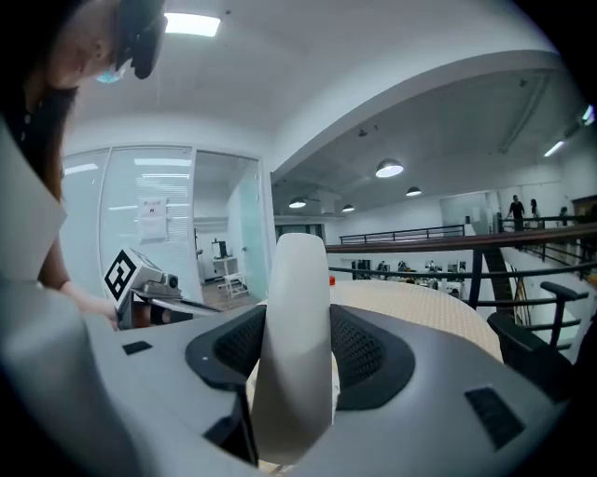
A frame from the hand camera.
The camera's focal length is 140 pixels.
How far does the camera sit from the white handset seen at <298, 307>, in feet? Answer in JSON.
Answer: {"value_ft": 0.3}
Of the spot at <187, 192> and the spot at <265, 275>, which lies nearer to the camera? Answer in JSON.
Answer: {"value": "spot at <187, 192>"}
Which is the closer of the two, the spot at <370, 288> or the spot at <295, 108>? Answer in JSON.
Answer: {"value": "spot at <370, 288>"}
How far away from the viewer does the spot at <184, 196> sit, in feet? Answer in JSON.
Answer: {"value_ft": 4.4}
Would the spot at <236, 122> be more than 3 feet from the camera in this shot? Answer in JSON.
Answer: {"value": true}
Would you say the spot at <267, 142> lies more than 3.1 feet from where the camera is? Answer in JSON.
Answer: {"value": true}
